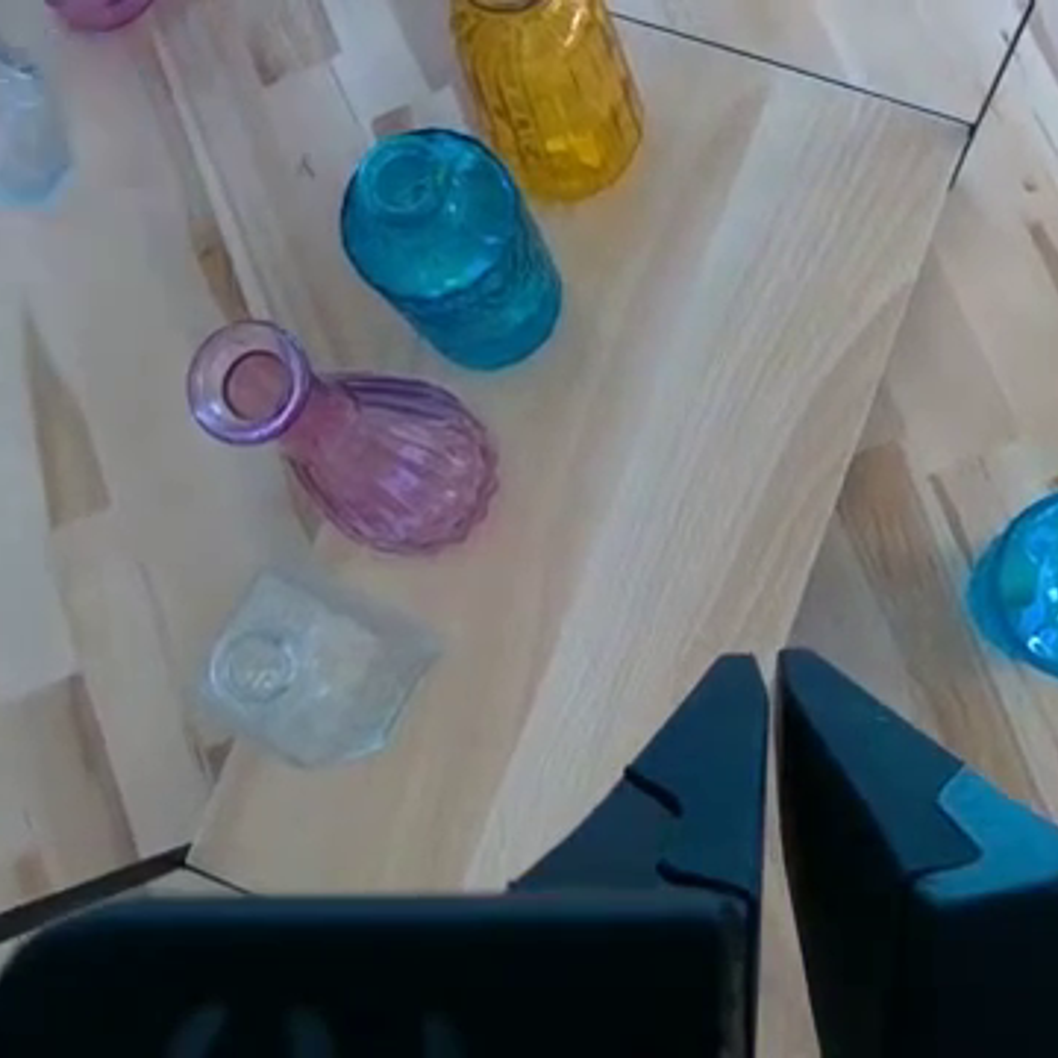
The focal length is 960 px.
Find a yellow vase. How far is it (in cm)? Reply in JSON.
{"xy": [542, 48], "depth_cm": 32.4}
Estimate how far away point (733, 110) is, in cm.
41.2
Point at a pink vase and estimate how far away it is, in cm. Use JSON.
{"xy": [383, 442], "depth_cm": 31.7}
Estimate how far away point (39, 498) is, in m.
0.46
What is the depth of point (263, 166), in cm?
47.2
